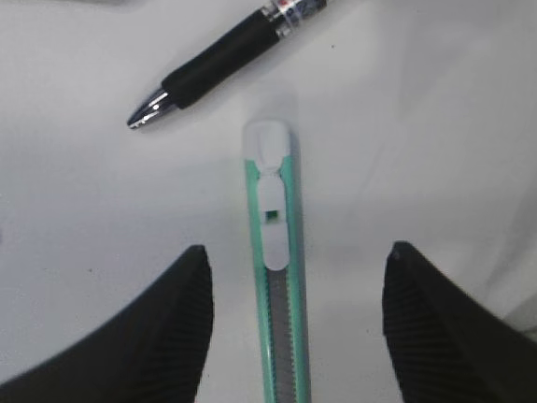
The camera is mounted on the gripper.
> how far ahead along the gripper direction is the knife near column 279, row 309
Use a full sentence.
Projected onto the approach axis, the distance from the fingertips to the knife near column 279, row 309 comes to 2.7 centimeters.
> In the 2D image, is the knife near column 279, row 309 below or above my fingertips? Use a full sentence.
The knife near column 279, row 309 appears below the fingertips in the 2D image.
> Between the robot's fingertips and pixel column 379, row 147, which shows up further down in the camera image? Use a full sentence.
The robot's fingertips are further down in the camera image.
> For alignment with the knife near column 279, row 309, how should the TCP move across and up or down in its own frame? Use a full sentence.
The alignment correction needed for the knife near column 279, row 309 in the tool frame is 0.6 centimeters left and 4.2 centimeters down.
